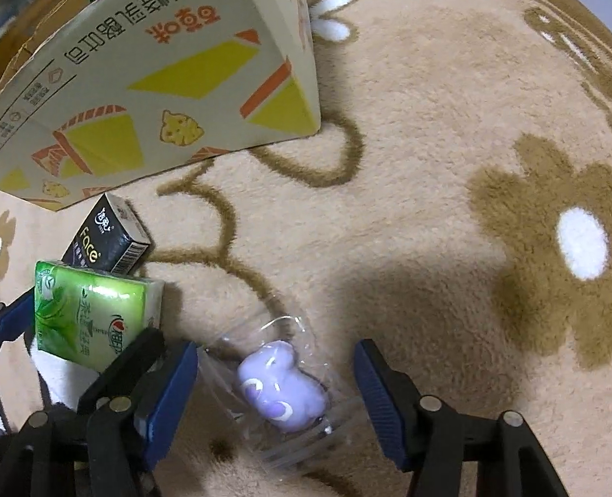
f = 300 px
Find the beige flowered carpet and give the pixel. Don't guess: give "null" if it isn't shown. (472, 137)
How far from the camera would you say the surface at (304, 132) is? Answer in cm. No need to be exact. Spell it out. fourteen centimetres
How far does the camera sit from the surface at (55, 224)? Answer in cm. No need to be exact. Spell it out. nineteen centimetres
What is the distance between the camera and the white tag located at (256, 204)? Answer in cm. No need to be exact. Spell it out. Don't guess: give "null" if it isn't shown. null
